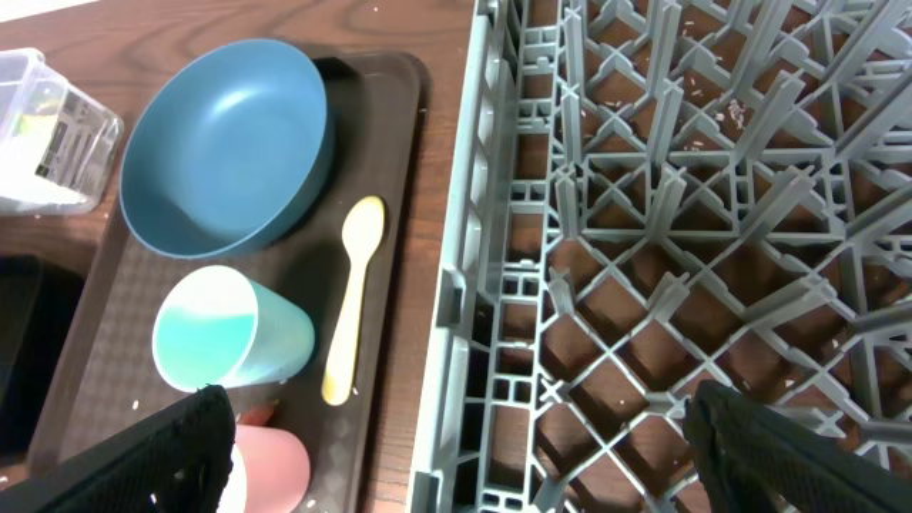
the bowl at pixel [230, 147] along-axis offset from the jaw tips: 0.364 m
the bowl L-R distance from jaws: 0.212 m left
